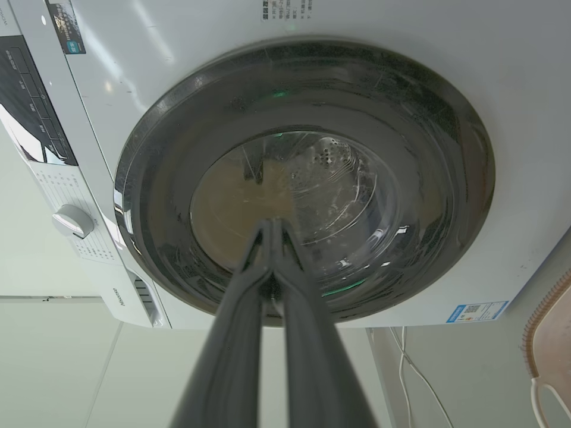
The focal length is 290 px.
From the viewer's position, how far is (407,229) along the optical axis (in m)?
0.445

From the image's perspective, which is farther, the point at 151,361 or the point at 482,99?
the point at 151,361

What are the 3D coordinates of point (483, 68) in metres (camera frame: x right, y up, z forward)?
(0.216, 0.160, 0.326)

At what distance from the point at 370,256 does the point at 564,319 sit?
0.271m

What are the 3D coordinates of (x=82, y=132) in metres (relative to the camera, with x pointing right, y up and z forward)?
(-0.265, 0.107, 0.364)

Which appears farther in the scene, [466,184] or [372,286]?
[372,286]

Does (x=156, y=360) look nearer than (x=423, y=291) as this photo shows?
No

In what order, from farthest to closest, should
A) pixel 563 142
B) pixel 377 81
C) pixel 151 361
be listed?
pixel 151 361
pixel 563 142
pixel 377 81

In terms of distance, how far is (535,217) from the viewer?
0.467 m

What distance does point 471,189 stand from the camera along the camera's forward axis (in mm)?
375

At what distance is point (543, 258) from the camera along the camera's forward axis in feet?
1.730

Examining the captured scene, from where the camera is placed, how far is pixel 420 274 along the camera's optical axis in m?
0.482

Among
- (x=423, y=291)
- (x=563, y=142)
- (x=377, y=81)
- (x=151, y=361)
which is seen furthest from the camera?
(x=151, y=361)

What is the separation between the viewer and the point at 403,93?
295mm

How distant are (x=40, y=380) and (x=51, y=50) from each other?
5.419 feet

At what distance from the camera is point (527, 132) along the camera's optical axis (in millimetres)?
378

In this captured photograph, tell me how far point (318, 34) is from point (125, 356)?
5.422 ft

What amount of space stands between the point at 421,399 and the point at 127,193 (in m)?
1.137

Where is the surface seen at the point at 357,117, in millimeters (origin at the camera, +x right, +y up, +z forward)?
(74, 100, 308)

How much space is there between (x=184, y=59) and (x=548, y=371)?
25.17 inches

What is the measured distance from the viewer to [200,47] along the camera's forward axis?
0.948 feet

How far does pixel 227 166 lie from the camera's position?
0.381 metres

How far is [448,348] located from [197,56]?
3.148 feet
